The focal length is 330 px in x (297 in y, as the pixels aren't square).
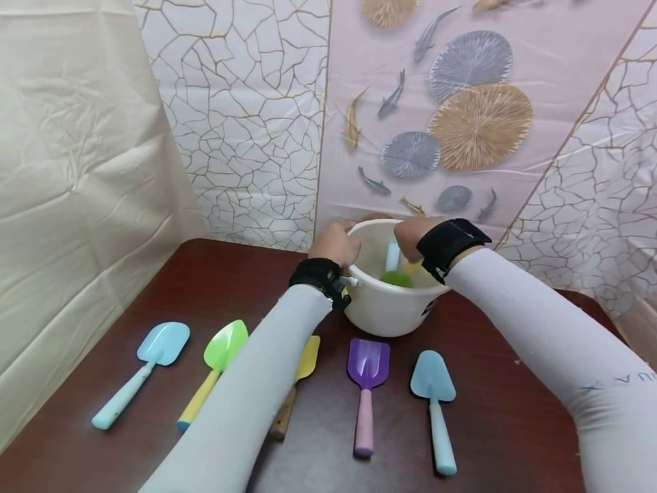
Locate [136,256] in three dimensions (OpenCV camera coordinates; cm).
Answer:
(-38.5, 2.3, 65.2)

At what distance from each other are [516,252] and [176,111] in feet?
2.369

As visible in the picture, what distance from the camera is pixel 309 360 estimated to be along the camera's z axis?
56.1 cm

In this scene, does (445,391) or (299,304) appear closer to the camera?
(299,304)

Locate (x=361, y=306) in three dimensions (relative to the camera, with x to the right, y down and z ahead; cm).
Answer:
(5.9, 11.8, 58.8)

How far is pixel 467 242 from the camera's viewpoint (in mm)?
402

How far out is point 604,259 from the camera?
0.722m

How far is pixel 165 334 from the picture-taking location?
57.1 cm

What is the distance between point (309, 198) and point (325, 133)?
0.168m

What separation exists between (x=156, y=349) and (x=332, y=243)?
0.359 metres

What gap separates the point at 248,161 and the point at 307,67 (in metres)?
0.214

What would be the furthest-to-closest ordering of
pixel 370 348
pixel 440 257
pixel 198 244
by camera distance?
pixel 198 244 → pixel 370 348 → pixel 440 257

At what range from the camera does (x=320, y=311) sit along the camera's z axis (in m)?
0.459

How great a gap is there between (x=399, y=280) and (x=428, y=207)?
0.173 m

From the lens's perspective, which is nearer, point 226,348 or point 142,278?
point 226,348

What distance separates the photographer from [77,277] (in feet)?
1.681

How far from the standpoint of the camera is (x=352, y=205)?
0.693 m

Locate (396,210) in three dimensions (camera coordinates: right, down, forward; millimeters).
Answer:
(138, -82, 678)

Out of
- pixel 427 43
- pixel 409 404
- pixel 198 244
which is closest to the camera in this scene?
pixel 427 43

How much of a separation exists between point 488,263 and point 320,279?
0.717 ft

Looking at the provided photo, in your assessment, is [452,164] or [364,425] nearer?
[364,425]

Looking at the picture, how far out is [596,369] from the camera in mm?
279

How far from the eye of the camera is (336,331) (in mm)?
619
